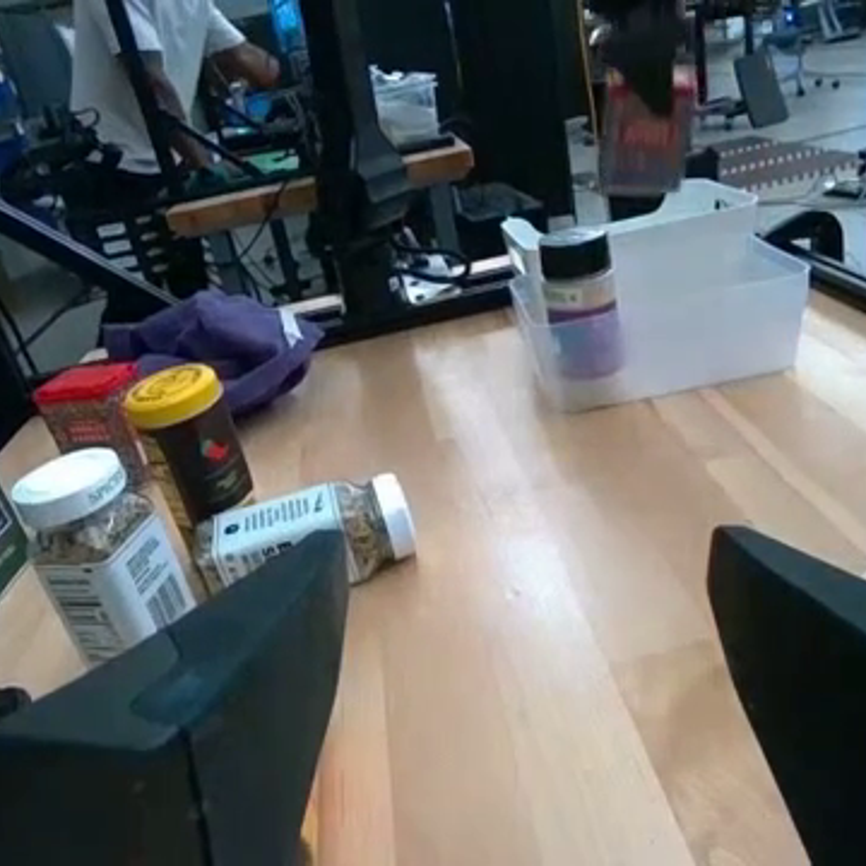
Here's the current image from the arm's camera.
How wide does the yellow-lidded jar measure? 4.9 centimetres
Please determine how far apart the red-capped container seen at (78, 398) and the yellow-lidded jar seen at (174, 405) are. 18.3 centimetres
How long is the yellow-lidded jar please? 7.9 centimetres
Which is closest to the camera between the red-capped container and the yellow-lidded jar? the yellow-lidded jar
